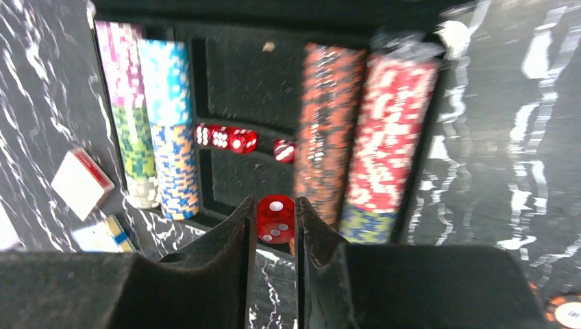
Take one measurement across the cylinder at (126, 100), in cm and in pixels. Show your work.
Real size ≈ 17.7 cm
Edges: (118, 22), (138, 208)
Size in the image = √((138 - 118)² + (208 - 22)²) = 187 px
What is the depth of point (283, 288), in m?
0.350
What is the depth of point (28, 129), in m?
0.415
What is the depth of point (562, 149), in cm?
19.7
